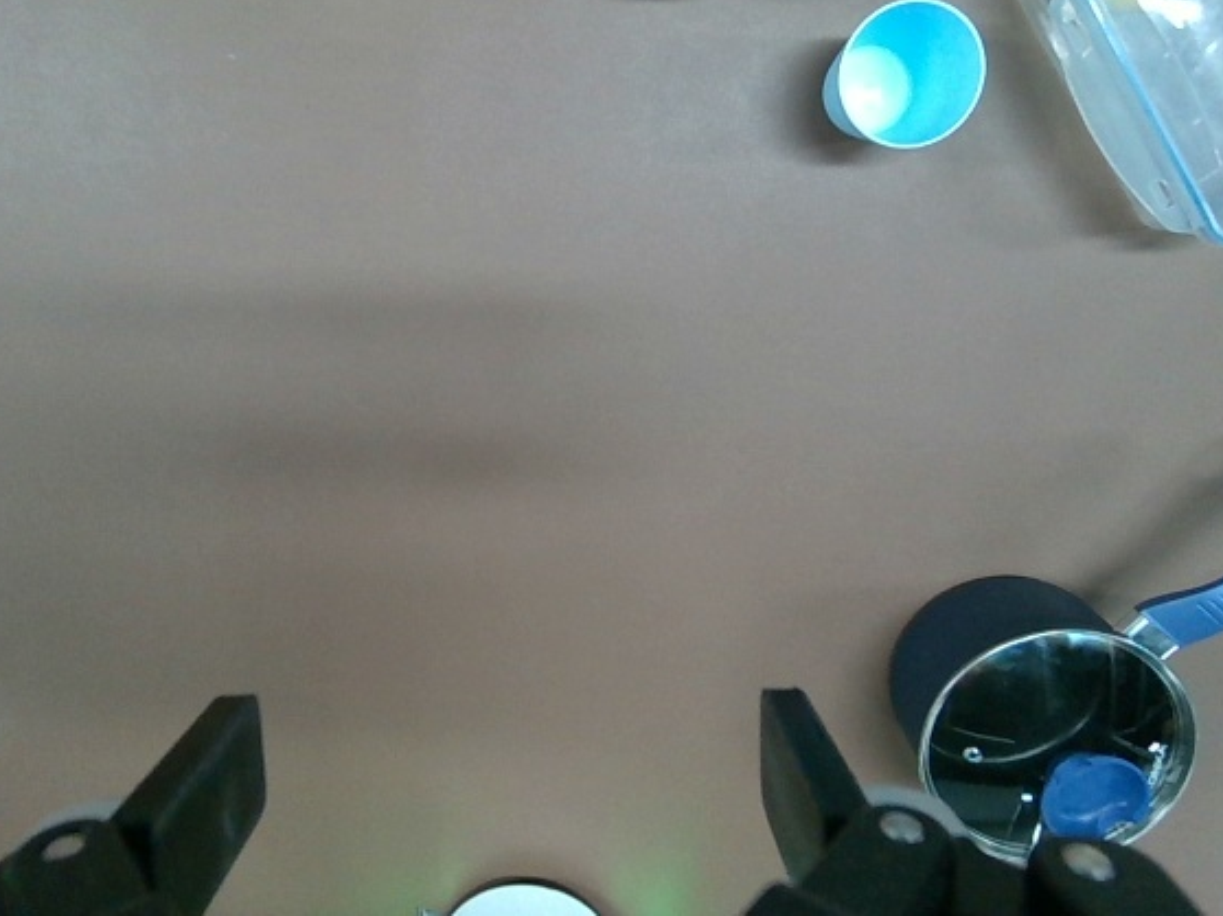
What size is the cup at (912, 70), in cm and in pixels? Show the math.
Real size ≈ 9.2 cm
Endpoints: (867, 139), (954, 8)
Size in the image = sqrt((954 - 867)^2 + (139 - 8)^2) = 157 px
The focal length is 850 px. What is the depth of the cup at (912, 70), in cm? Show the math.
Depth = focal length * real size / size in the image = 850 * 9.2 / 157 = 49.8 cm
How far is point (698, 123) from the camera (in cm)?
54.3
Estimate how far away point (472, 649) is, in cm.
64.1
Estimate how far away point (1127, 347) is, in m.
0.560
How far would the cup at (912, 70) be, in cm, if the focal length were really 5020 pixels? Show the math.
Depth = focal length * real size / size in the image = 5020 * 9.2 / 157 = 294.2 cm
